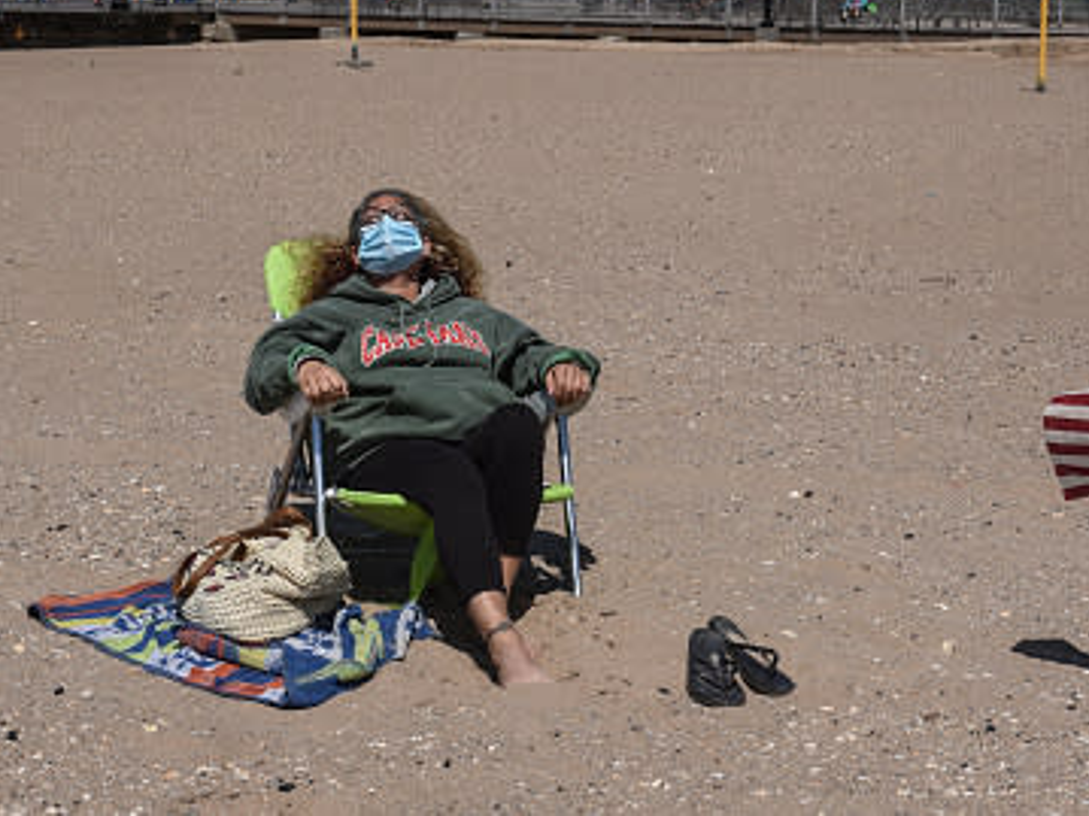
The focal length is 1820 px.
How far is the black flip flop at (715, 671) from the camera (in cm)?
445.5
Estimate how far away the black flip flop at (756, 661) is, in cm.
451.2
